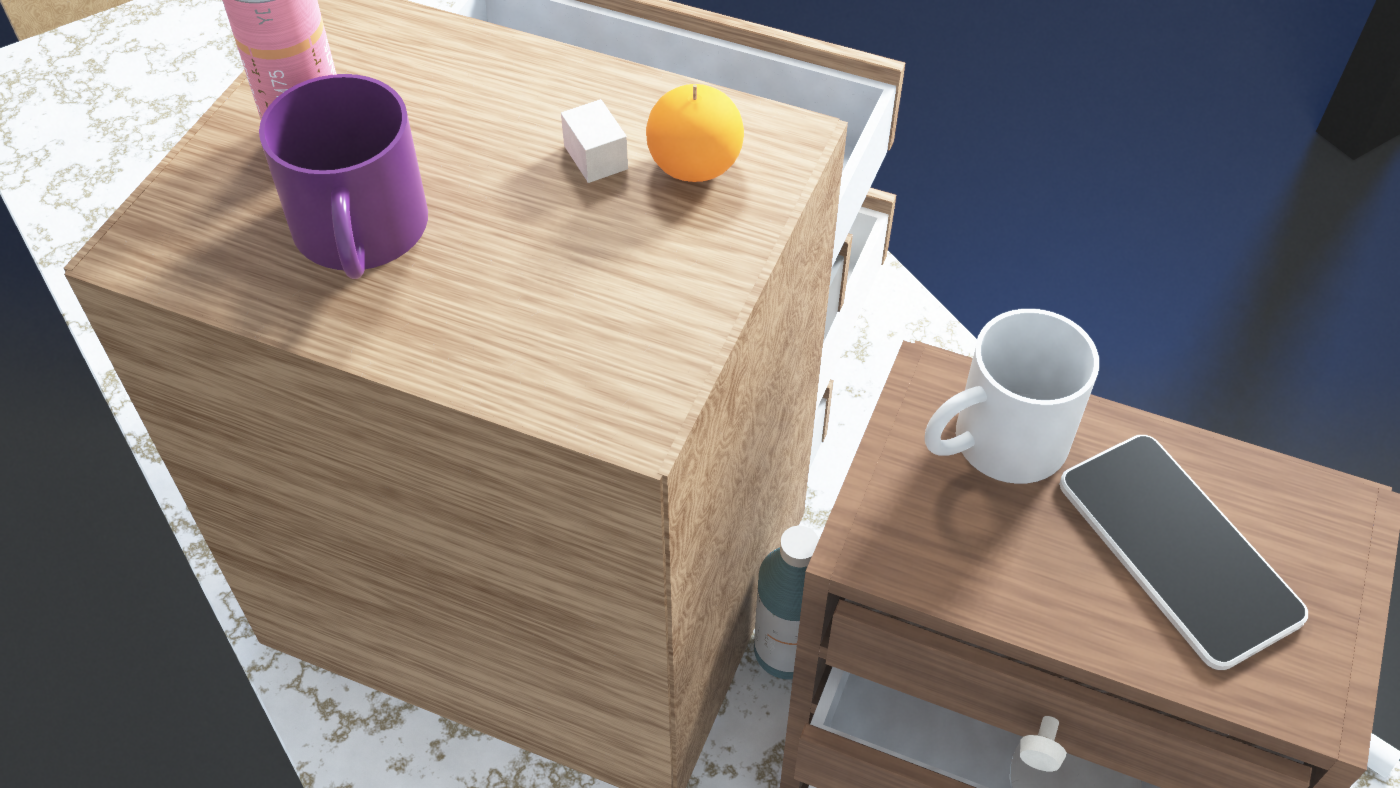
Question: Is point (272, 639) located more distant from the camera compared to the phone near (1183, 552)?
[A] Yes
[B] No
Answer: [A] Yes

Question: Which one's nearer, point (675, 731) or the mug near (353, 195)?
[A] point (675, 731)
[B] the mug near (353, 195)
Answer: [B] the mug near (353, 195)

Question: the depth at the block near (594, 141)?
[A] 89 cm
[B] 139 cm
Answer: [A] 89 cm

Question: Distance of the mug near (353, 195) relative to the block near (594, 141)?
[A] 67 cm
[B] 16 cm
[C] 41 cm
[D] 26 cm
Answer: [B] 16 cm

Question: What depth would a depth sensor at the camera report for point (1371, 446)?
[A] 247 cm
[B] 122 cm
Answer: [A] 247 cm

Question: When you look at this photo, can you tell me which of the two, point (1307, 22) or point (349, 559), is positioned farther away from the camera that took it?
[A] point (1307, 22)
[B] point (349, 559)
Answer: [A] point (1307, 22)

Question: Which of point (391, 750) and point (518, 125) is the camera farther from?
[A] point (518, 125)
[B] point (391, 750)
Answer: [B] point (391, 750)

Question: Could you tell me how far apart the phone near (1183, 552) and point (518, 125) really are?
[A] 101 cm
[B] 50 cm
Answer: [B] 50 cm

